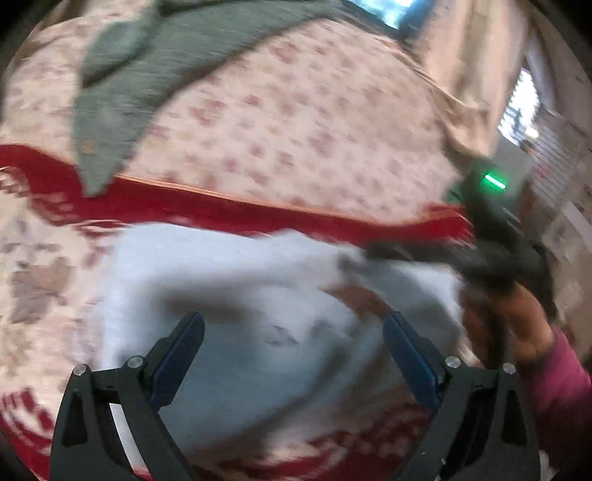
Is it the surface at (148, 202) or the surface at (314, 153) that's farther from the camera? Use a full sentence. Depth comparison of the surface at (148, 202) and the surface at (314, 153): the farther is the surface at (314, 153).
What's the depth of the floral bedspread at (315, 122) in this frame, in centimeters? Use a full sentence. The distance between the lens and the floral bedspread at (315, 122) is 45.1 cm.
Estimate the distance between the camera and the surface at (424, 208). Report lengths in centimeters. Tell me briefly. The depth at the surface at (424, 208) is 63.5 cm.
